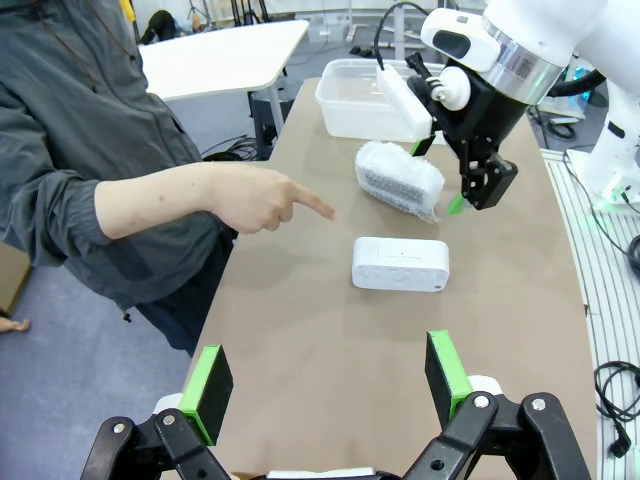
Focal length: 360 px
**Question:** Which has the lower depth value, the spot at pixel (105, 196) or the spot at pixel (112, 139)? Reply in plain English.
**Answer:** Of the spot at pixel (105, 196) and the spot at pixel (112, 139), the one in front from the camera's view is the spot at pixel (105, 196).

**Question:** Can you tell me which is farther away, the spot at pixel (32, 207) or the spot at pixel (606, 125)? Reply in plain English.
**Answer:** When the spot at pixel (32, 207) and the spot at pixel (606, 125) are compared by camera distance, the farther is the spot at pixel (606, 125).

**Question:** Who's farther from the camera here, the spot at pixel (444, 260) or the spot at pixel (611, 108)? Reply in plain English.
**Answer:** For the spot at pixel (444, 260) versus the spot at pixel (611, 108), the deeper object is the spot at pixel (611, 108).

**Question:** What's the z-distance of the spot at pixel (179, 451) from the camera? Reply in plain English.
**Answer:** Seen from the camera, the spot at pixel (179, 451) lies at a depth of 76 mm.

